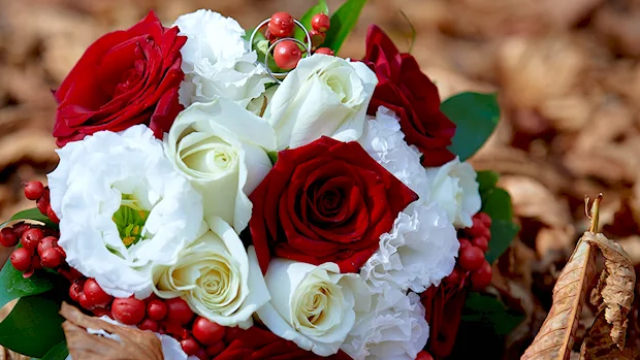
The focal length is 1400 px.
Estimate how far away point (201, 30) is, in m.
0.633
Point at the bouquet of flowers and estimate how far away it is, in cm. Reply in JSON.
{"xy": [255, 222], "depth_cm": 59.9}
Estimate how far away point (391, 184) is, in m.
0.607
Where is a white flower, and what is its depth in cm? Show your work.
Position in the image: (123, 209)
Opposite edges: (100, 131), (148, 294)
Size in pixels = sqrt((148 - 100)^2 + (294 - 131)^2) = 170 px
True size: about 7.1 cm
Distance from the camera = focal length * true size / size in pixels = 1400 * 7.1 / 170 = 58.5 cm
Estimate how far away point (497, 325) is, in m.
0.696
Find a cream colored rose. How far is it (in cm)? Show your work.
Position in the image: (222, 156)
Opposite edges: (204, 103), (245, 228)
Size in pixels = sqrt((245 - 204)^2 + (228 - 103)^2) = 132 px
True size: about 5.6 cm
Distance from the camera = focal length * true size / size in pixels = 1400 * 5.6 / 132 = 59.4 cm
